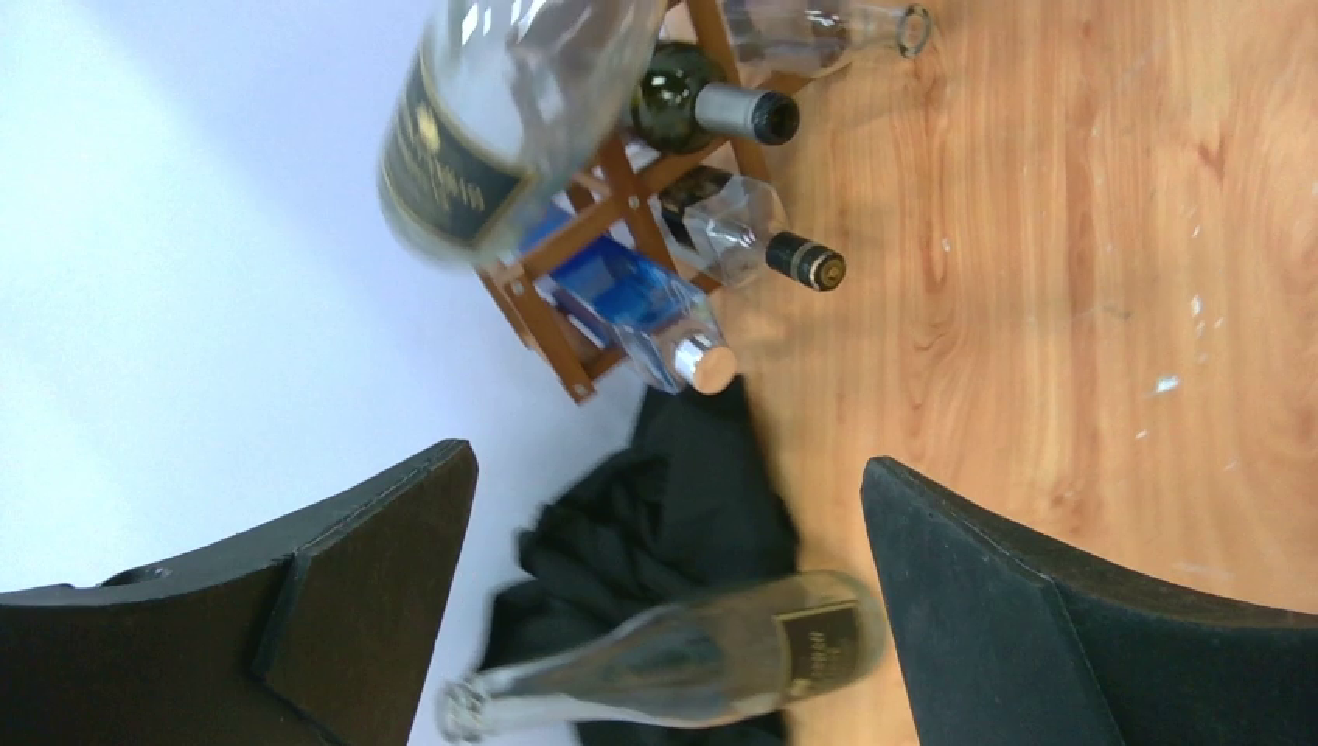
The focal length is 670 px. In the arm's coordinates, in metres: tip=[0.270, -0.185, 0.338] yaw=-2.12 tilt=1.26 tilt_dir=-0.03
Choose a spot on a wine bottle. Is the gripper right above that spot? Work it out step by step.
Wine bottle: pixel (529, 69)
Spot straight below the gripper: (1229, 463)
Error right in the image ≈ -0.101 m
Error up in the image ≈ 0.142 m
Image right, in the arm's axes = (cos(yaw), sin(yaw)) = (cos(-2.12), sin(-2.12)) = (-0.522, -0.853)
Image up, in the arm's axes = (-sin(yaw), cos(yaw)) = (0.853, -0.522)
Move = error right × image right + error up × image up = -0.101 × (-0.522, -0.853) + 0.142 × (0.853, -0.522) = (0.174, 0.012) m
Target = tip + move = (0.270, -0.185) + (0.174, 0.012) = (0.444, -0.173) m
Distance to move = √(0.174² + 0.012²) = 0.174 m
Lined up (within 0.02 m)? 0.174 ≥ 0.02, so no
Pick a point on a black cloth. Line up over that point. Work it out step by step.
Black cloth: pixel (665, 529)
Spot straight below the gripper: (1229, 463)
Error right in the image ≈ -0.353 m
Error up in the image ≈ -0.066 m
Image right, in the arm's axes = (cos(yaw), sin(yaw)) = (cos(-2.12), sin(-2.12)) = (-0.522, -0.853)
Image up, in the arm's axes = (-sin(yaw), cos(yaw)) = (0.853, -0.522)
Move = error right × image right + error up × image up = -0.353 × (-0.522, -0.853) + (-0.066) × (0.853, -0.522) = (0.128, 0.336) m
Target = tip + move = (0.270, -0.185) + (0.128, 0.336) = (0.398, 0.151) m
Distance to move = √(0.128² + 0.336²) = 0.360 m
Lined up before the move (within 0.02 m)? 0.360 ≥ 0.02, so no
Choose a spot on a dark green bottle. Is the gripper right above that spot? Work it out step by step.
Dark green bottle: pixel (689, 109)
Spot straight below the gripper: (1229, 463)
Error right in the image ≈ -0.215 m
Error up in the image ≈ 0.219 m
Image right, in the arm's axes = (cos(yaw), sin(yaw)) = (cos(-2.12), sin(-2.12)) = (-0.522, -0.853)
Image up, in the arm's axes = (-sin(yaw), cos(yaw)) = (0.853, -0.522)
Move = error right × image right + error up × image up = -0.215 × (-0.522, -0.853) + 0.219 × (0.853, -0.522) = (0.299, 0.069) m
Target = tip + move = (0.270, -0.185) + (0.299, 0.069) = (0.569, -0.116) m
Distance to move = √(0.299² + 0.069²) = 0.307 m
Lined up (within 0.02 m)? 0.307 ≥ 0.02, so no
